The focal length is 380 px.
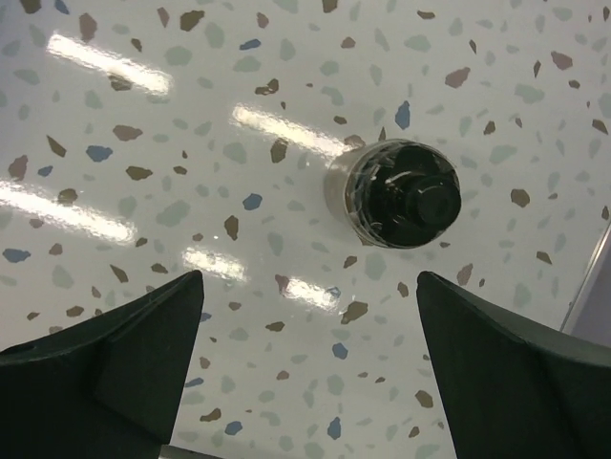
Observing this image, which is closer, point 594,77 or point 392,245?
point 392,245

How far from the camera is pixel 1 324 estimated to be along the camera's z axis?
0.294 meters

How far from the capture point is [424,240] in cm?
20.4

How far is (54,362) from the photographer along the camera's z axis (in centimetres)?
6.7

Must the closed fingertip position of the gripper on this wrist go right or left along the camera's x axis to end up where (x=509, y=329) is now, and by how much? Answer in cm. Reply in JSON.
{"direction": "right", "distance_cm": 4.7}

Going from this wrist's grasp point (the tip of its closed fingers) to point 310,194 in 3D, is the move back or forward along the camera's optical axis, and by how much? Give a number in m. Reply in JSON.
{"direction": "forward", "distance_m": 0.153}

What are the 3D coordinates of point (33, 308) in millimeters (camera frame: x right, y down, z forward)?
(-222, 58, 295)

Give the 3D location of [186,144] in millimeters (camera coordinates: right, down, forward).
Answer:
(-97, -69, 288)

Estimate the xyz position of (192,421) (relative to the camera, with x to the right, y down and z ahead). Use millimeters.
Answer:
(-104, 160, 321)

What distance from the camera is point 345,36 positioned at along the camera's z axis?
0.287 metres

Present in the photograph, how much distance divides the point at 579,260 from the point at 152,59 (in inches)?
15.49

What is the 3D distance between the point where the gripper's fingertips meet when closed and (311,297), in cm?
16.9

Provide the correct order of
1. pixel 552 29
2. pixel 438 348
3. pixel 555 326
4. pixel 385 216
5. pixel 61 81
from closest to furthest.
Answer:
1. pixel 438 348
2. pixel 385 216
3. pixel 61 81
4. pixel 552 29
5. pixel 555 326

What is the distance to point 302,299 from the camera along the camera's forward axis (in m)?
0.314

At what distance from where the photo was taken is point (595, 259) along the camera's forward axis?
0.335m

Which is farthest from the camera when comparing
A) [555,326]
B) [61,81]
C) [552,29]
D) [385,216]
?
[555,326]

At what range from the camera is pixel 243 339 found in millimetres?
315

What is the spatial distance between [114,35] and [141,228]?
0.468 ft

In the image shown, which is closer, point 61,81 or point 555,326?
point 61,81

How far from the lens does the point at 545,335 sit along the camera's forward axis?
0.268 feet

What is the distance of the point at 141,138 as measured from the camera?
0.284 metres

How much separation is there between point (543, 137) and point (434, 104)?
10.0 centimetres

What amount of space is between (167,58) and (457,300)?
0.272 meters

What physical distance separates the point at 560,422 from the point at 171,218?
0.283m

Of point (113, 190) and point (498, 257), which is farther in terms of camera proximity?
point (498, 257)

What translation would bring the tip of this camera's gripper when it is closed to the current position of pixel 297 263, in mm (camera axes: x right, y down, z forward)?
(-11, 5, 160)

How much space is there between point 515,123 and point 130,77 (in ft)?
1.006
